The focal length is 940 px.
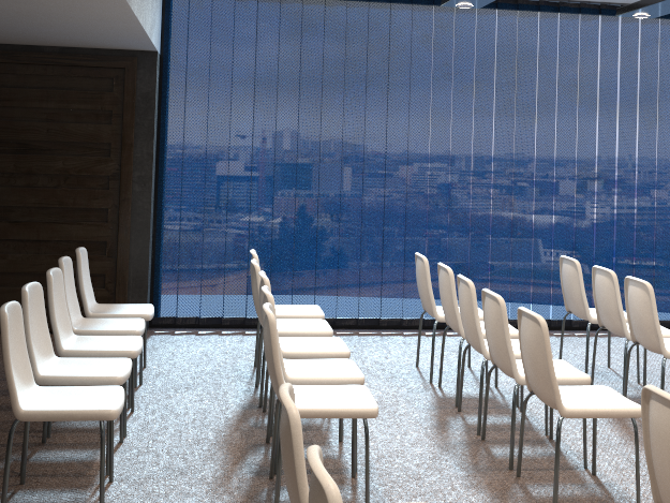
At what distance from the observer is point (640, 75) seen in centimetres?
885

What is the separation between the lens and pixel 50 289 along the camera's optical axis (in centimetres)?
543

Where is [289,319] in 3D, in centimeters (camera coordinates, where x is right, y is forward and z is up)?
(-32, 680, -47)

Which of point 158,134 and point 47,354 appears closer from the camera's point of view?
point 47,354

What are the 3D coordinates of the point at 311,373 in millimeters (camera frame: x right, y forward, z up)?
(-124, 5147, -639)

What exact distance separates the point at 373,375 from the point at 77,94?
11.5ft

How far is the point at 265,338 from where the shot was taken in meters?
4.49

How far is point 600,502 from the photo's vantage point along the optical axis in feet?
15.4

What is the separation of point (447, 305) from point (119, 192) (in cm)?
329

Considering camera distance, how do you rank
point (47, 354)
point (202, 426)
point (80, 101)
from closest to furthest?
point (47, 354) < point (202, 426) < point (80, 101)

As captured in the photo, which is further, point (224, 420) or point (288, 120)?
point (288, 120)

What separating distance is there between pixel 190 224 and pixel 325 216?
47.9 inches

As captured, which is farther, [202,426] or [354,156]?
[354,156]

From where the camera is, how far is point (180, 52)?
27.3ft

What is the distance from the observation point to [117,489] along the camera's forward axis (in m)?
4.69

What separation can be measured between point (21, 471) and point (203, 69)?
4.53 metres

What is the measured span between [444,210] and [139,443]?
13.9 ft

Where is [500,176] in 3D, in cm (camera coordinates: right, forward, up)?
(155, 880, 71)

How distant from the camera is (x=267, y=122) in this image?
334 inches

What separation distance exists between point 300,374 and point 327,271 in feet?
12.0

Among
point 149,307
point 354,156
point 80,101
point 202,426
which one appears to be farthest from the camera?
point 354,156

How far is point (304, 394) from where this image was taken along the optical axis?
15.4 feet

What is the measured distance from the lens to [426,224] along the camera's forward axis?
28.8 ft
